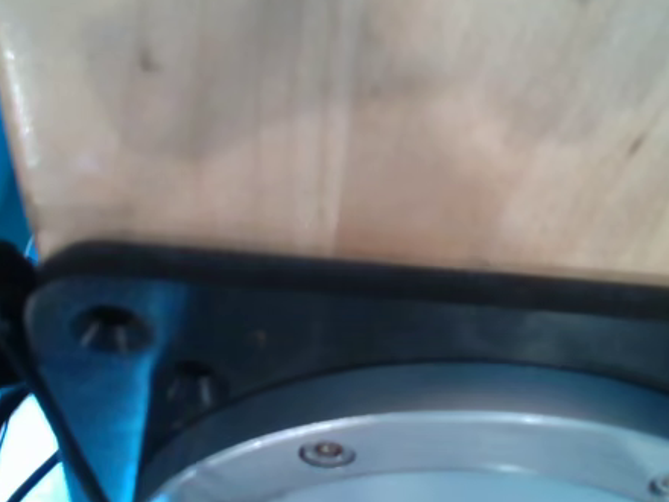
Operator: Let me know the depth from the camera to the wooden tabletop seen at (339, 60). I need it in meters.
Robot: Approximately 0.108m.
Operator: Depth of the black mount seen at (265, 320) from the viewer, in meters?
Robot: Approximately 0.132m.
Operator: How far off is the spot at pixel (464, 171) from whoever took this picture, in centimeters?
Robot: Approximately 12.0cm.
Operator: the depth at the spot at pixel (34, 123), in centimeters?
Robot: Approximately 11.6cm.
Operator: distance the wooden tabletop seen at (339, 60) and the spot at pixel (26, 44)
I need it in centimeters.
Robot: Approximately 3.7cm.
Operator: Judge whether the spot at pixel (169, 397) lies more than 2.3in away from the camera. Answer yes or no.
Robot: Yes.
